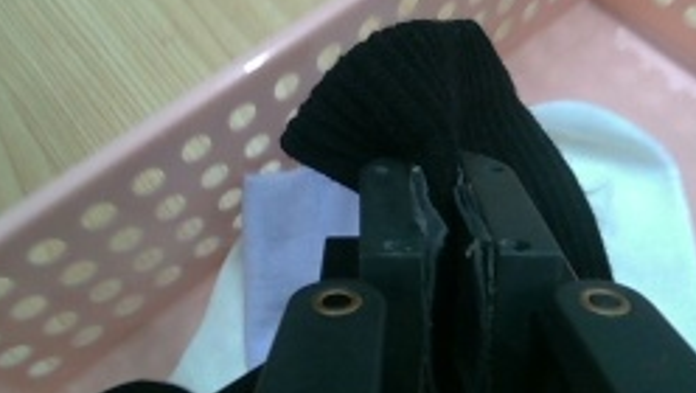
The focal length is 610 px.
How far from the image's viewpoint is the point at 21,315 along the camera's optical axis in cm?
16.7

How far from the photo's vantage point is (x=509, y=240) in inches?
3.08

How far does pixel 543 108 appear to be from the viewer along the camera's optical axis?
0.698 ft

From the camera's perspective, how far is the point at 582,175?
213mm

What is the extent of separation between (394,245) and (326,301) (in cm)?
1.2

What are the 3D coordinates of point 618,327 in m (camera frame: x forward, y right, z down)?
(0.066, 0.030, 0.014)

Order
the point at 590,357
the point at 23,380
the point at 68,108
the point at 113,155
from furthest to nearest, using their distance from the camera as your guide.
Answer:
the point at 68,108 → the point at 23,380 → the point at 113,155 → the point at 590,357

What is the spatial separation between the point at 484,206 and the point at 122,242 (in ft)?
0.393

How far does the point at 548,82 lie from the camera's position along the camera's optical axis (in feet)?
0.781

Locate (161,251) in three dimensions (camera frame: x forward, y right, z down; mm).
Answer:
(188, -56, 16)

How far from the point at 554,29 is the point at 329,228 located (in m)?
0.134

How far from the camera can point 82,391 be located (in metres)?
0.208

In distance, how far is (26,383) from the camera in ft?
0.629

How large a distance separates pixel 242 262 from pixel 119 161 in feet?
0.225

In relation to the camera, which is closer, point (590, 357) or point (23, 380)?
point (590, 357)

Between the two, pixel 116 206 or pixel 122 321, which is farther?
pixel 122 321

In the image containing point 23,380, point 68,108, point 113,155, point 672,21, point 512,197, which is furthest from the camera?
point 68,108

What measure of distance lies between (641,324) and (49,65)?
0.273 metres

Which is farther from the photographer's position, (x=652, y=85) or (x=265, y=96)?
(x=652, y=85)

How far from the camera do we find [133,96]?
260 millimetres

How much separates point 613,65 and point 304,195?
0.457 ft

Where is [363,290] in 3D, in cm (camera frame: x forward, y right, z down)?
(7.3, 0.2, 1.1)

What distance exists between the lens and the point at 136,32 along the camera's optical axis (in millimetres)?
274
